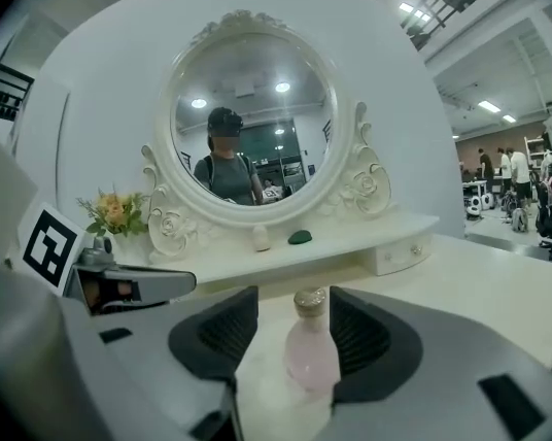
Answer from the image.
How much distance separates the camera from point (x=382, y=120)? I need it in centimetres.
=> roughly 33.8 cm
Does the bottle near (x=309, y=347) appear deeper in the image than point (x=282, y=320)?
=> no
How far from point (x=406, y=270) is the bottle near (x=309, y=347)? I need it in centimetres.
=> roughly 26.3 cm
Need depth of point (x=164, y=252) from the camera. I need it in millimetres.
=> roughly 371 mm
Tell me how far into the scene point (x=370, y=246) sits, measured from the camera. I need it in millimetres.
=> roughly 248 mm
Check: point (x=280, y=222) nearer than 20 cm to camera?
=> no
